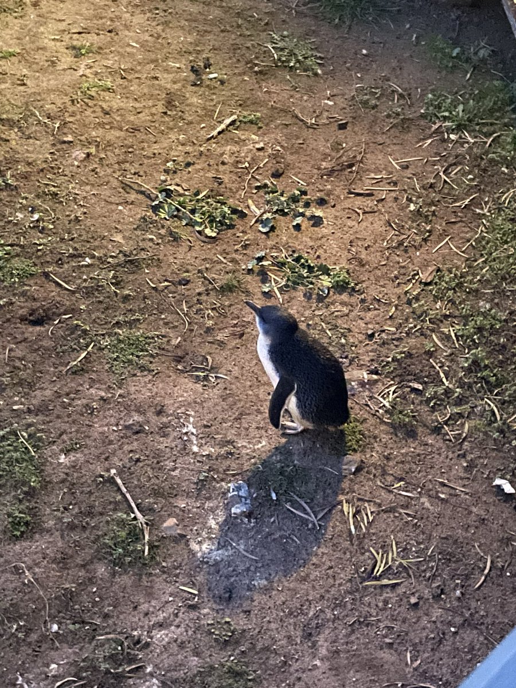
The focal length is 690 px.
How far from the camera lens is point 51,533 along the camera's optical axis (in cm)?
334

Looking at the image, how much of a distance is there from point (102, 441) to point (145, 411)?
0.28 m

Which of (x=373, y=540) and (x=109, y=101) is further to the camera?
(x=109, y=101)

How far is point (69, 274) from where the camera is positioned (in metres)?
4.39

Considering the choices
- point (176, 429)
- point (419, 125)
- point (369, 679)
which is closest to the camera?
point (369, 679)

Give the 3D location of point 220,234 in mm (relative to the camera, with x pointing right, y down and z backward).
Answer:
(-254, -740, -4645)

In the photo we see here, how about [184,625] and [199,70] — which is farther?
[199,70]

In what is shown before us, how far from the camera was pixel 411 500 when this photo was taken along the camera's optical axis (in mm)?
3500

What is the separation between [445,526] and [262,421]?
109 cm

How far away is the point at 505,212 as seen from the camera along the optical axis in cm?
478

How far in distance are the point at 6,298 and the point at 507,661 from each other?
11.1 feet

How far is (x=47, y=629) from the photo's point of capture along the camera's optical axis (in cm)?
306

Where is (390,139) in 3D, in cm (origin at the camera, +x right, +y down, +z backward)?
(101, -156, -523)

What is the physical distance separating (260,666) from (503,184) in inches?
145

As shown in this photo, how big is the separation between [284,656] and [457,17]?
5.53 meters

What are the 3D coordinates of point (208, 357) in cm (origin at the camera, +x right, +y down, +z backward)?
(-29, 8, -404)

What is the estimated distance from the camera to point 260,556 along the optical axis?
328 cm

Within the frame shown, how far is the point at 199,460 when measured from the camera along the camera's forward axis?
142 inches

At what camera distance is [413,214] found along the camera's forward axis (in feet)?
15.7

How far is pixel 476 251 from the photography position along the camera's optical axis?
459cm

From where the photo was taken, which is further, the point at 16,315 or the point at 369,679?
the point at 16,315

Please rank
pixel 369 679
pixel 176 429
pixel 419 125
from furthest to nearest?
pixel 419 125 > pixel 176 429 > pixel 369 679

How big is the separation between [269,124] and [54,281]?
83.5 inches
